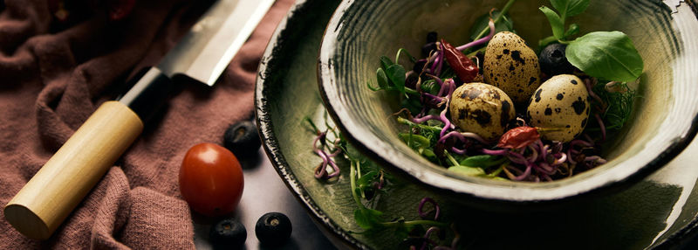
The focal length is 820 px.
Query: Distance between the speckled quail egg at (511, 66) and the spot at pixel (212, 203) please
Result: about 15.4 cm
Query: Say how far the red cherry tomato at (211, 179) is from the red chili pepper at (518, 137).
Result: about 14.9 cm
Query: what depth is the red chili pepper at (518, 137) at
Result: about 32.2 cm
